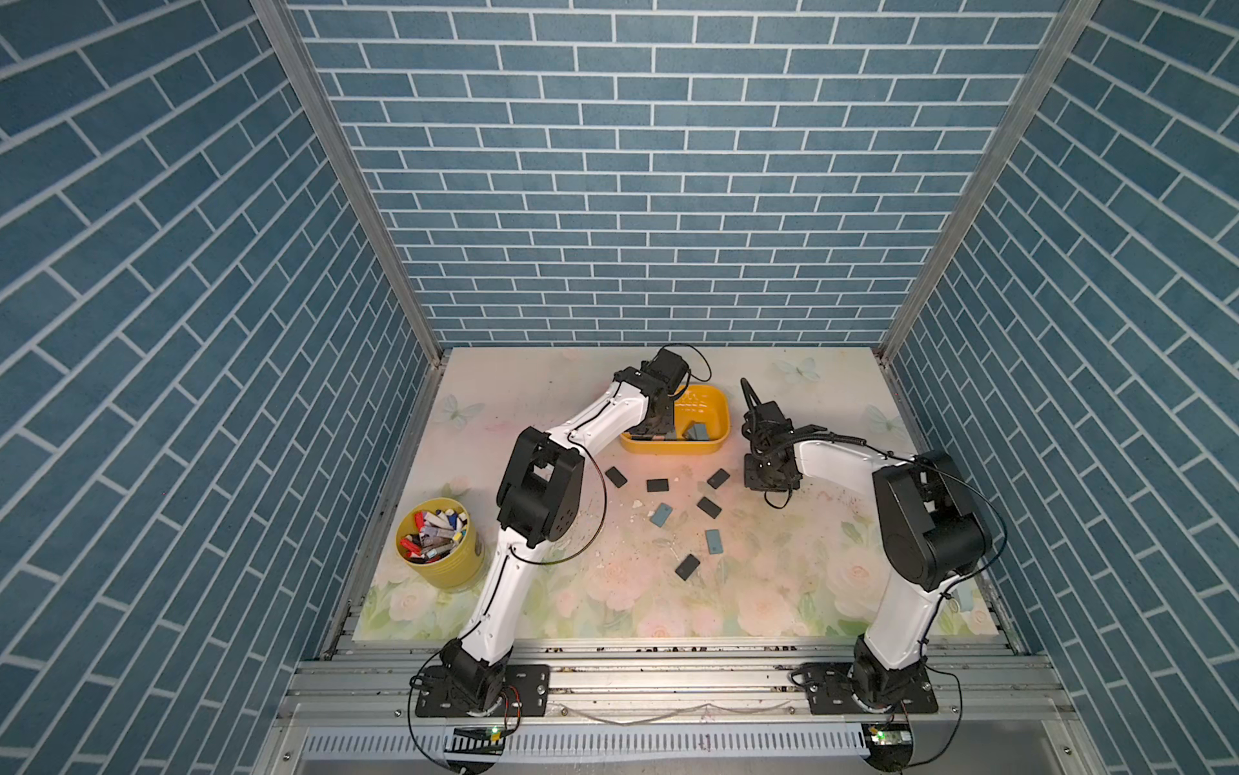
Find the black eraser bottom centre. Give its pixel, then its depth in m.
(684, 570), 0.874 m
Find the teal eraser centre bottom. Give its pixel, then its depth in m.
(715, 546), 0.901 m
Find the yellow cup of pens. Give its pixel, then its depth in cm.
(436, 538), 80.7 cm
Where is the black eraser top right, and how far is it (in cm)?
(721, 476), 100.0 cm
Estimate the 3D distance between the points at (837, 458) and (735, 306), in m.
0.612
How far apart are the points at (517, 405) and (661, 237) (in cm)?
50.6
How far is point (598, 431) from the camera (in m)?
0.643
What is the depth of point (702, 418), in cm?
109.9
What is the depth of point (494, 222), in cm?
98.6
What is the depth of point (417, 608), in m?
0.837
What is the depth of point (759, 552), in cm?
90.0
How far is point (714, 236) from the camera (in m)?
1.010
